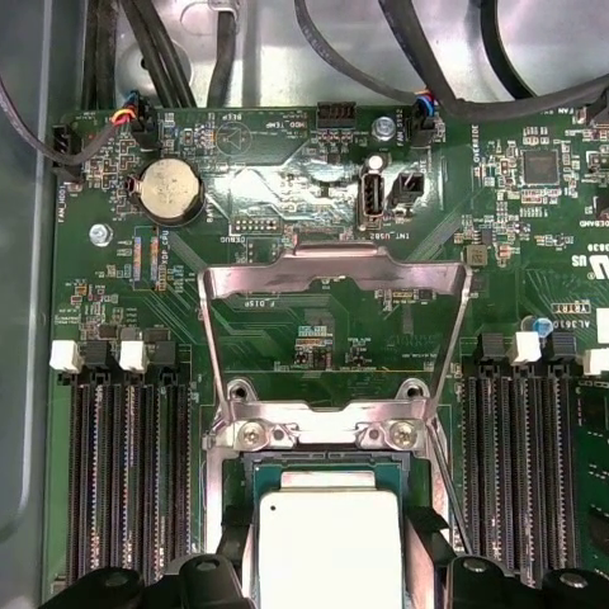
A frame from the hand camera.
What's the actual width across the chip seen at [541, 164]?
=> 1.1 cm
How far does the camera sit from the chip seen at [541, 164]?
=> 16.5 cm
